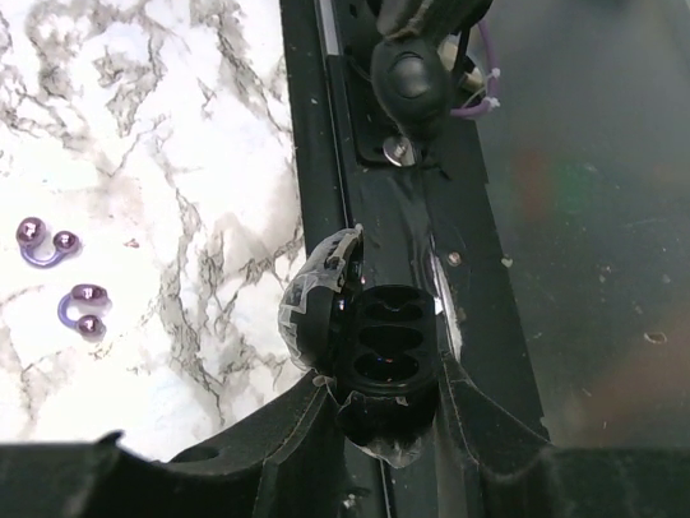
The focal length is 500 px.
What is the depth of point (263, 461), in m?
0.07
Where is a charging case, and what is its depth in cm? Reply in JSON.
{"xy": [384, 340], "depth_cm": 13.0}
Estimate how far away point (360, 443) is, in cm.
11.1
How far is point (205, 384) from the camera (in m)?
0.30
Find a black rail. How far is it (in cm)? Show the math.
Position in the image: (325, 156)
Endpoints: (292, 121), (330, 117)
Apparent span = sqrt((330 - 292)^2 + (121 - 117)^2) = 38 px
Physical span: about 3.1 cm
Depth = focal length * physical span / apparent span = 500 * 3.1 / 38 = 40.8 cm
